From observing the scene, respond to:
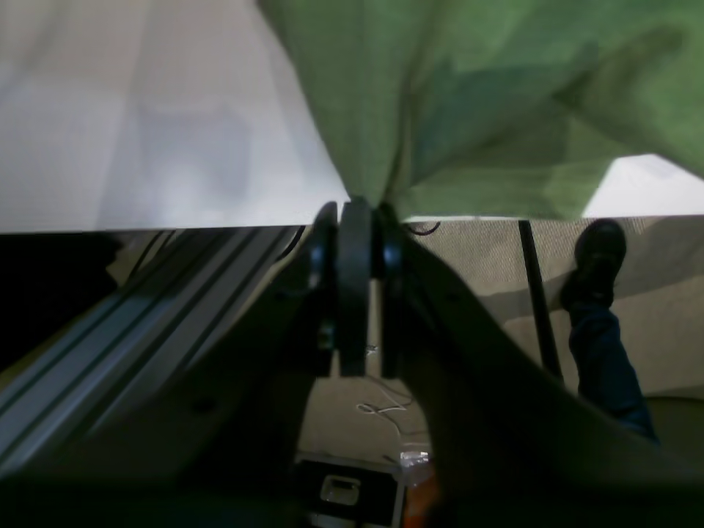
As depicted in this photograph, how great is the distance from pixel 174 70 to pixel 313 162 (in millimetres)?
61

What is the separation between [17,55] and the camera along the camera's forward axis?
0.539ft

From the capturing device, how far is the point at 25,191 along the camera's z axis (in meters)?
0.21

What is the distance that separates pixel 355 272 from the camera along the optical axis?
0.293 feet

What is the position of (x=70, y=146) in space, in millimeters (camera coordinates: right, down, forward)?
(-128, -53, 186)

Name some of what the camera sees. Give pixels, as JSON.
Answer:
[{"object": "shirt", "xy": [518, 95]}]

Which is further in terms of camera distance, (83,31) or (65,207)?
(65,207)

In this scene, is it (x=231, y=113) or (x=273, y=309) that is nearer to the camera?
(x=273, y=309)

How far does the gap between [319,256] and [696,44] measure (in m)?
0.12

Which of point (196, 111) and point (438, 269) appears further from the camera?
point (196, 111)

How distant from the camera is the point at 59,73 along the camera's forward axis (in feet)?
0.54

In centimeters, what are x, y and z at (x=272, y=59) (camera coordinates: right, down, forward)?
(-2.8, -7.2, 14.2)

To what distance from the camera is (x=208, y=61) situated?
14.8 cm

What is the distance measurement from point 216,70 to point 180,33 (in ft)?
0.05

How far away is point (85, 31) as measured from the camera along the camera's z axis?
0.15 meters

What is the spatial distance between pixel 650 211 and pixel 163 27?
18.7 centimetres

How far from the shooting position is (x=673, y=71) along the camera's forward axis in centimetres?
11.4

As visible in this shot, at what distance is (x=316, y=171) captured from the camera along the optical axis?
0.16 m
